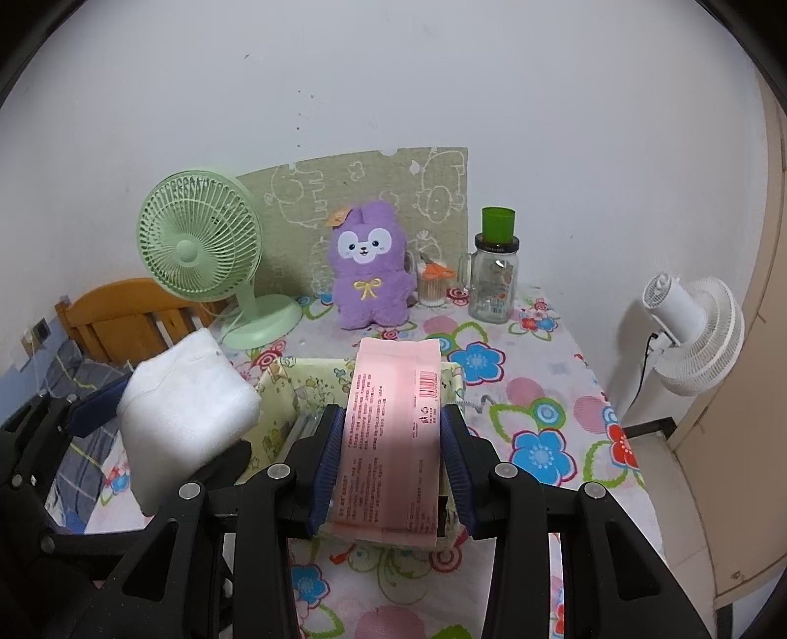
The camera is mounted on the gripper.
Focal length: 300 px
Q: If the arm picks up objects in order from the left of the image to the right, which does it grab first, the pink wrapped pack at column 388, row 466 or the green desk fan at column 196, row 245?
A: the green desk fan
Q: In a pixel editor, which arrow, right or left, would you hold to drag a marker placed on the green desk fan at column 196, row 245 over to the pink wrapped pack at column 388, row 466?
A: right
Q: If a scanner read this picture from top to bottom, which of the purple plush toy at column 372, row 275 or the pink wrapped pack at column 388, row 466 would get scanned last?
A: the pink wrapped pack
